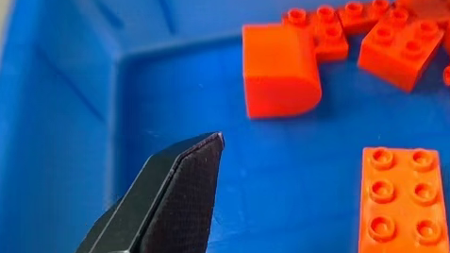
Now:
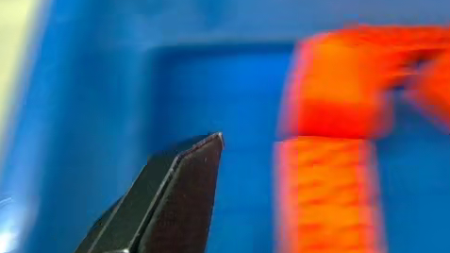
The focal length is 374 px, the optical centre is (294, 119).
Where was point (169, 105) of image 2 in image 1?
[141, 106]
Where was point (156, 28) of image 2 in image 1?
[120, 41]
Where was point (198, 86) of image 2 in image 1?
[166, 86]
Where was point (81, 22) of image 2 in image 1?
[46, 43]
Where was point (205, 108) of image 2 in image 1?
[173, 103]
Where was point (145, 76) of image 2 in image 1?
[118, 84]
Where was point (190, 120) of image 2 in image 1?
[160, 116]
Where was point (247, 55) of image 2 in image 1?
[206, 52]
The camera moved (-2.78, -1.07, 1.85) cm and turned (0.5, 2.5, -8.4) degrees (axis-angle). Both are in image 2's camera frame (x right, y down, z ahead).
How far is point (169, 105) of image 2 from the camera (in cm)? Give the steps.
Match in image 1: (141, 106)
Lens distortion: small
Corrected for the turn = (141, 106) rotated by (-0.5, -2.5, 8.4) degrees = (125, 85)
Disparity in x = 125 - 169 = -44 px
Pixels from centre = 125 - 294 = -169 px
Depth = (focal length * move right - pixels from centre * move ahead) / disparity = (374 * (-2.78) - (-169) * 1.85) / (-44) = (-1039.72 - (-312.65)) / (-44) = -727.07 / (-44) = 16.5 cm
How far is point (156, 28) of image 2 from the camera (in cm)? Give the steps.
Match in image 1: (120, 41)
Lens distortion: small
Corrected for the turn = (120, 41) rotated by (-0.5, -2.5, 8.4) degrees = (114, 17)
Disparity in x = 114 - 156 = -42 px
Pixels from centre = 114 - 294 = -180 px
Depth = (focal length * move right - pixels from centre * move ahead) / disparity = (374 * (-2.78) - (-180) * 1.85) / (-42) = (-1039.72 - (-333)) / (-42) = -706.72 / (-42) = 16.8 cm
